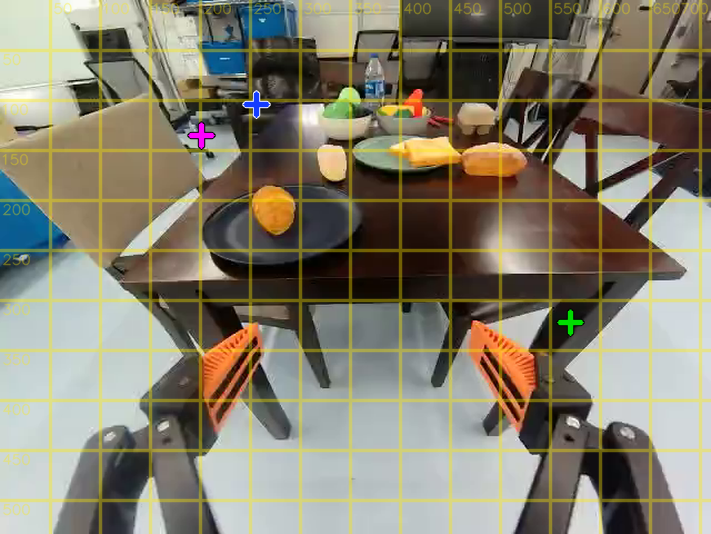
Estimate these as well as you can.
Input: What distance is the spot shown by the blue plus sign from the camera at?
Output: roughly 255.9 cm
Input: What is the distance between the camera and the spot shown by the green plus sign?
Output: roughly 49.6 cm
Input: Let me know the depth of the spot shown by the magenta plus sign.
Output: roughly 341.4 cm
